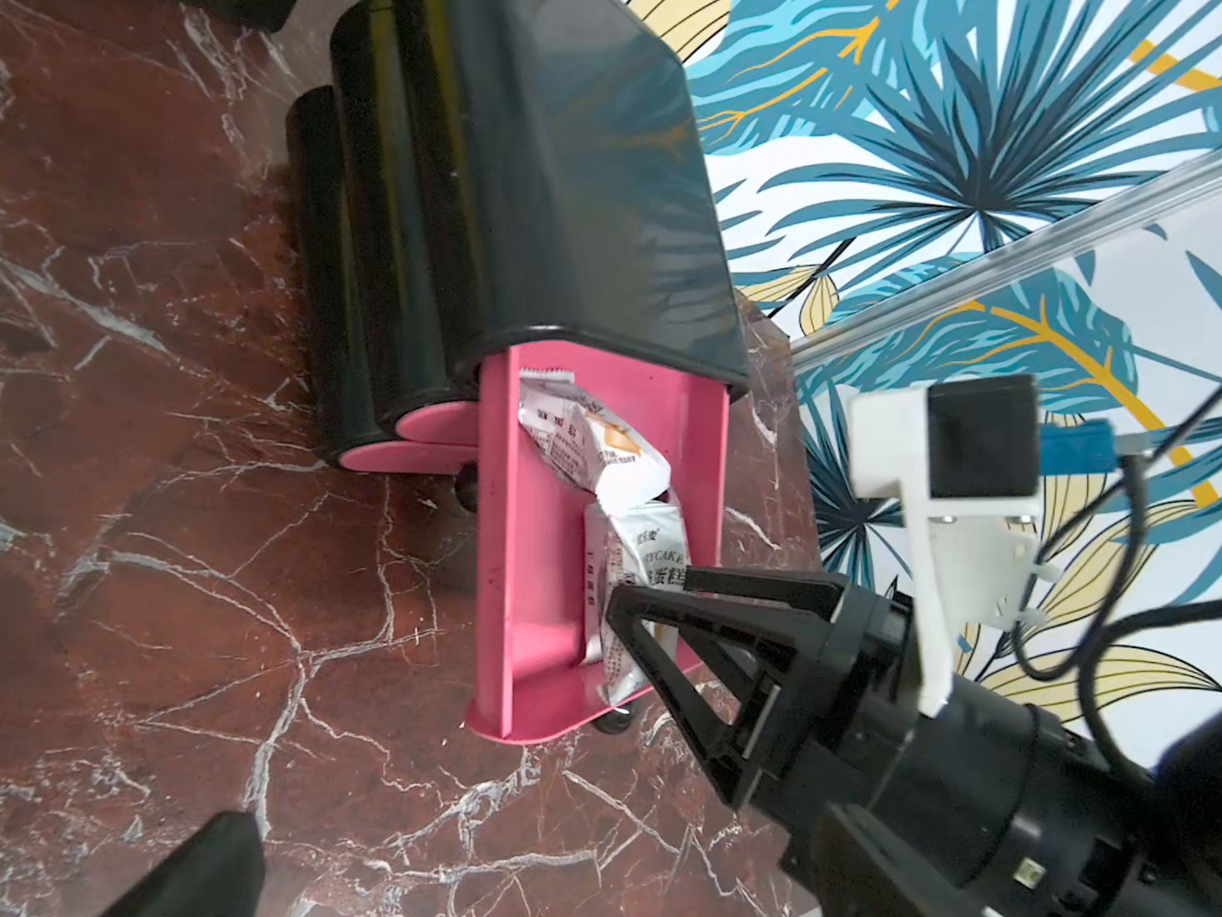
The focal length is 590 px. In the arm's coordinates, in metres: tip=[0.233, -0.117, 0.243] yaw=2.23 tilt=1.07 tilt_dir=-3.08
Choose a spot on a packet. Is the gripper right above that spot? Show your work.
Packet: pixel (592, 447)
Spot straight below the gripper: (148, 766)
Offset right in the image ≈ 0.101 m
Offset up in the image ≈ 0.117 m
Image right, in the arm's axes = (cos(yaw), sin(yaw)) = (cos(2.23), sin(2.23)) = (-0.612, 0.790)
Image up, in the arm's axes = (-sin(yaw), cos(yaw)) = (-0.790, -0.612)
Move = offset right · image right + offset up · image up = 0.101 · (-0.612, 0.790) + 0.117 · (-0.790, -0.612) = (-0.154, 0.008) m
New position = tip + move = (0.233, -0.117) + (-0.154, 0.008) = (0.079, -0.109) m
Distance to move = √((-0.154)² + 0.008²) = 0.154 m
Lined up (within 0.02 m)? 0.154 ≥ 0.02, so no
